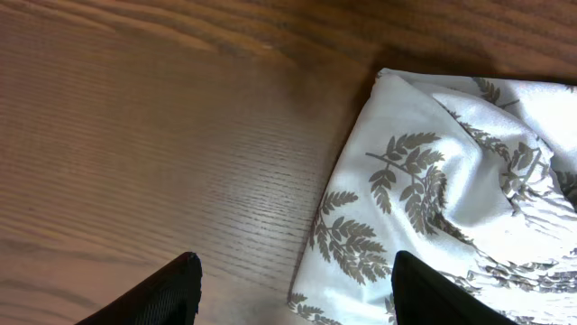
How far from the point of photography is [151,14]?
208 mm

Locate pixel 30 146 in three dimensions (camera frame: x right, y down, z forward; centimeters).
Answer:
(-21.3, -1.4, 23.7)

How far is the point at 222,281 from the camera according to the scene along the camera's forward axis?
24.4 centimetres

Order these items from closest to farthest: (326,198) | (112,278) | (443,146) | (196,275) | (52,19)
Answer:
(196,275) < (443,146) < (326,198) < (52,19) < (112,278)

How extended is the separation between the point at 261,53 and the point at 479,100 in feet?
0.455

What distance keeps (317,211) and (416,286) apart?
0.135 metres

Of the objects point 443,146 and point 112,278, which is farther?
point 112,278

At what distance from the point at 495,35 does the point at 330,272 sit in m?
0.189

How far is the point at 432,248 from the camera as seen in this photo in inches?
6.22

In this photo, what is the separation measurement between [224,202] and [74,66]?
0.505ft

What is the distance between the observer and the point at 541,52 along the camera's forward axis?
19.0 cm

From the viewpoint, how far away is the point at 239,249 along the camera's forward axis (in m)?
0.237

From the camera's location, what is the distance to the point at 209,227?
0.774 ft

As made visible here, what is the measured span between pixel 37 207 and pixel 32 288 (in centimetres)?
8.1

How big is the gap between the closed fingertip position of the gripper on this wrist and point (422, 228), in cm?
9.5

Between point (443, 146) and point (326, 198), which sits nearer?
point (443, 146)

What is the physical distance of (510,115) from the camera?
0.486ft

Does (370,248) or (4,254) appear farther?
(4,254)

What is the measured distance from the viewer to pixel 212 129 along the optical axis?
0.220m

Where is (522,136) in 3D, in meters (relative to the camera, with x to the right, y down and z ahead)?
(0.115, -0.013, 0.144)

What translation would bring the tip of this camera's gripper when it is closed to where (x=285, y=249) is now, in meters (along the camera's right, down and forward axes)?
(-0.003, 0.035, 0.137)

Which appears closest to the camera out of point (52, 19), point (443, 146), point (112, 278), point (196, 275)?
point (196, 275)

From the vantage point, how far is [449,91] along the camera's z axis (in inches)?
6.17

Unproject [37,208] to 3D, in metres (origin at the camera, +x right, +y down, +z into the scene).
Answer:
(-0.217, 0.038, 0.248)

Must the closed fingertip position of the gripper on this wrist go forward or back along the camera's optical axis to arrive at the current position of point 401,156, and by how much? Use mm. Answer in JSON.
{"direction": "forward", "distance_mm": 64}

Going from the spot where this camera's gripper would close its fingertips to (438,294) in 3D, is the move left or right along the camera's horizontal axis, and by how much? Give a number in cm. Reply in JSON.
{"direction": "right", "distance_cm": 3.5}

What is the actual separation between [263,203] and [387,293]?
0.106 metres
